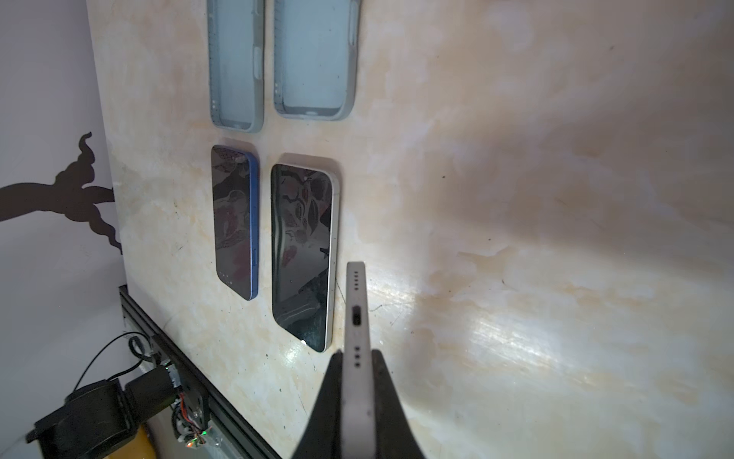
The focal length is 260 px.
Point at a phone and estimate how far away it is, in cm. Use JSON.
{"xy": [235, 171], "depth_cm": 24.6}
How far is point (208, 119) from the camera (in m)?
0.28
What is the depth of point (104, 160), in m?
0.55
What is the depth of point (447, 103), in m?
0.14
